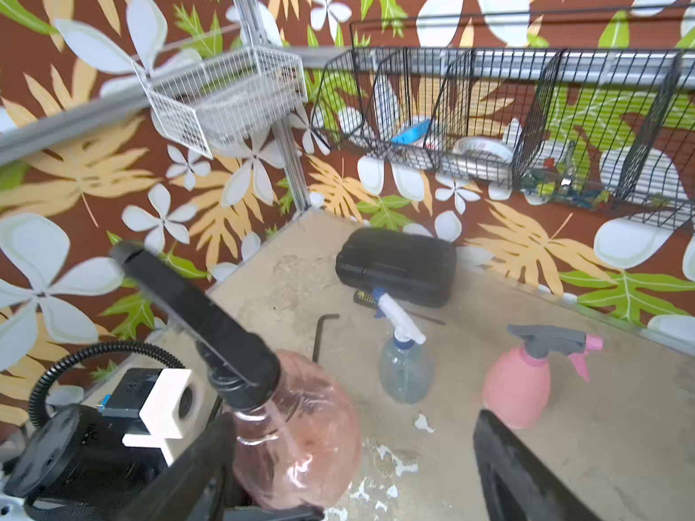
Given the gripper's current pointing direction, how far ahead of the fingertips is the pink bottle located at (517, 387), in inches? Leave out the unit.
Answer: 8.8
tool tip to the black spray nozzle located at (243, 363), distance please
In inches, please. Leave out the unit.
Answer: 2.4
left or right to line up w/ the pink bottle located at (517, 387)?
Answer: right
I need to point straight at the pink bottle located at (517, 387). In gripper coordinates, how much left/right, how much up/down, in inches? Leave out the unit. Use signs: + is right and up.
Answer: 8.5, -9.2
